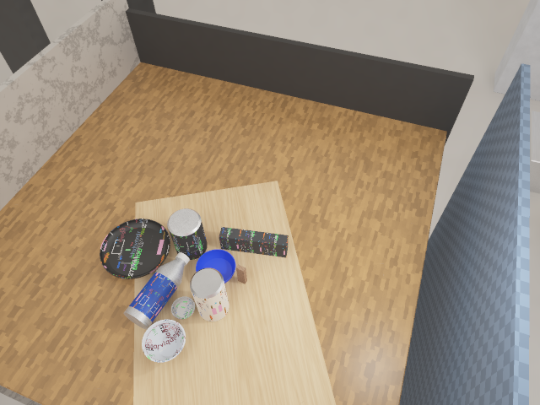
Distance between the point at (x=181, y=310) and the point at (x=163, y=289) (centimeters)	6.3
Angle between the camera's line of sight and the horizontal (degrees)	53
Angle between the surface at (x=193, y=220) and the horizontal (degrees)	1
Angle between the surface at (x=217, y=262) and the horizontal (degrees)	1
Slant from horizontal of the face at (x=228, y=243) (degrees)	90
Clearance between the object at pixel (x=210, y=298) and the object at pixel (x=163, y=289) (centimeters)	5.4
